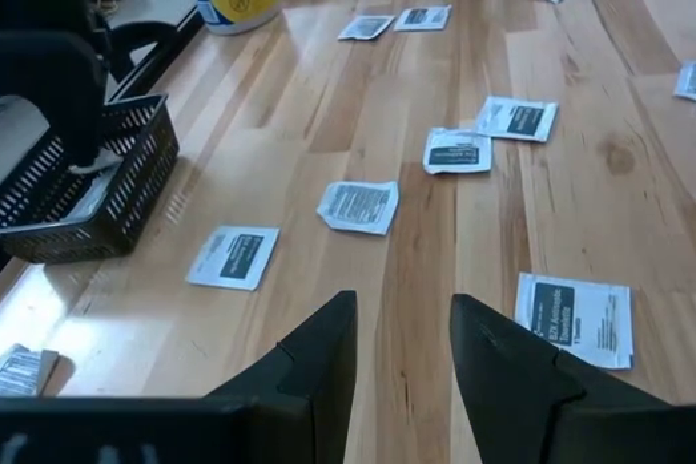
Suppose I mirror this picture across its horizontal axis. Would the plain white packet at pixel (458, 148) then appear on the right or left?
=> right
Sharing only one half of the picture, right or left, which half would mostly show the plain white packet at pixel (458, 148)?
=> right
